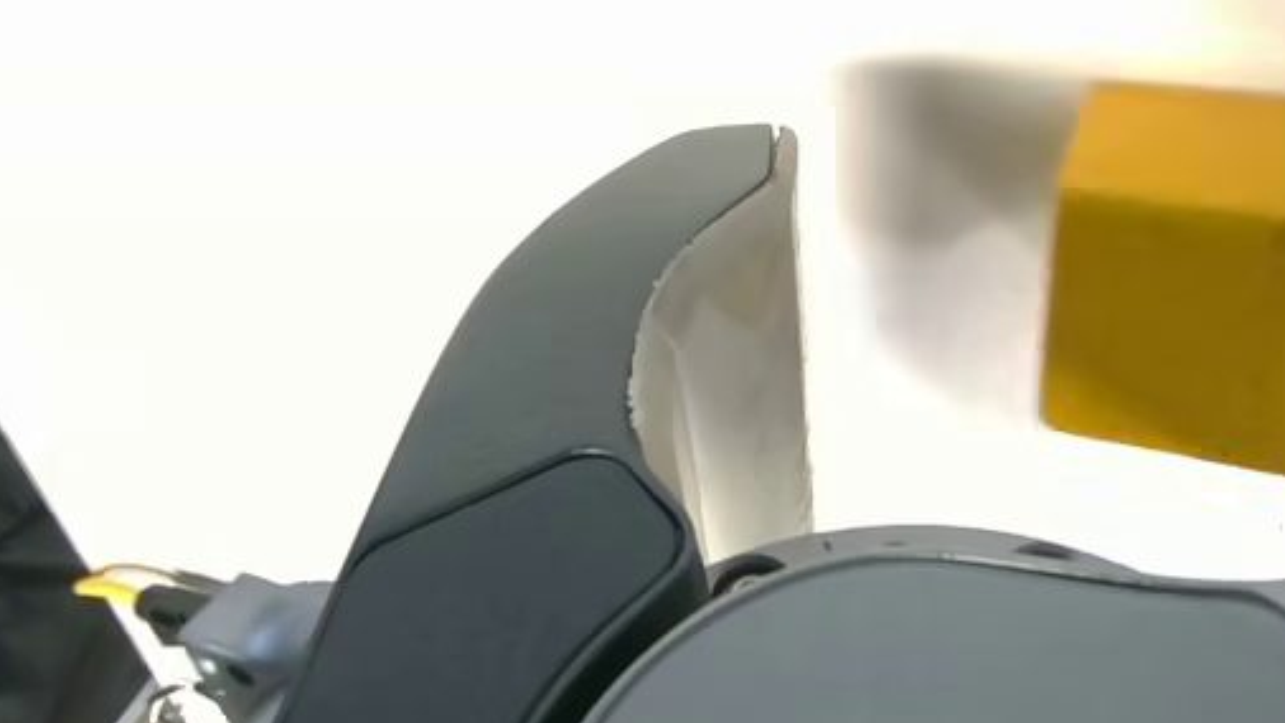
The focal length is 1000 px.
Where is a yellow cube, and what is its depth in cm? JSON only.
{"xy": [1215, 275], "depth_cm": 12.1}
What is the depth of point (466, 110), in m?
0.207
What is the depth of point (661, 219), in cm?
9.7
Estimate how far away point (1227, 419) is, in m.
0.130
